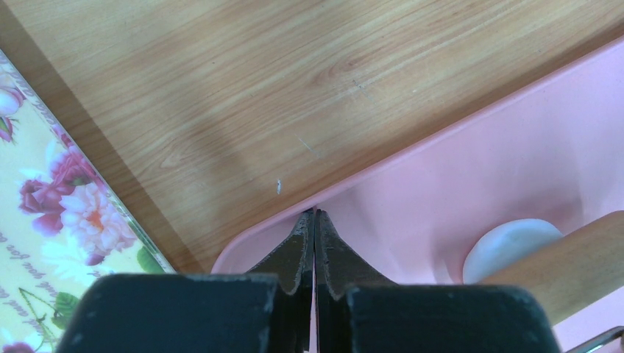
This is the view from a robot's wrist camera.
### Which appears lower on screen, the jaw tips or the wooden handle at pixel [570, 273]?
The wooden handle at pixel [570, 273].

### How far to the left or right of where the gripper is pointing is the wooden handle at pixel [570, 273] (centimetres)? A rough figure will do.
Right 12 centimetres.

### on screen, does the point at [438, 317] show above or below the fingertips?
Below.

